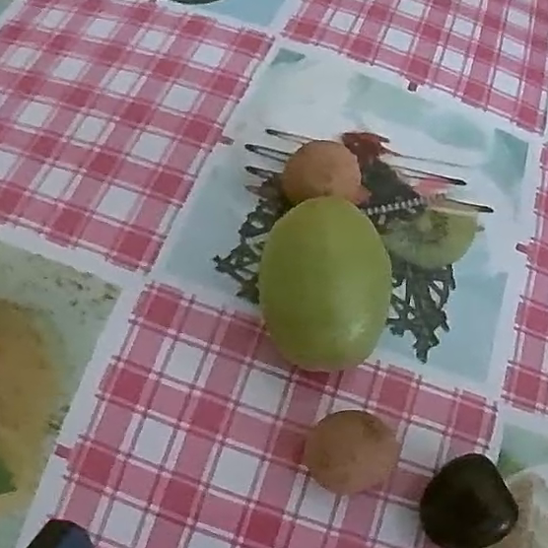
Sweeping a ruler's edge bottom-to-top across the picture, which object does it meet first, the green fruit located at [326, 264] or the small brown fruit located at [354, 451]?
the small brown fruit
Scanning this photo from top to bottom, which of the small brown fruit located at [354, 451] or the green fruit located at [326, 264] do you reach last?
the small brown fruit
